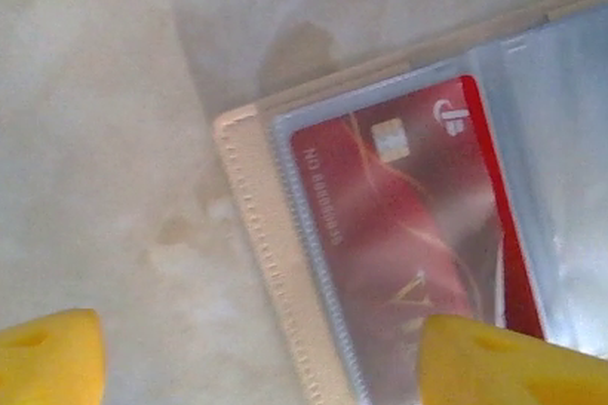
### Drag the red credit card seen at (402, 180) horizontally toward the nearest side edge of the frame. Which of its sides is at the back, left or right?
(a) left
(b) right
a

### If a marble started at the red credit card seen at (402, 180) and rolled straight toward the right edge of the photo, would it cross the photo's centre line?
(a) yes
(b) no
b

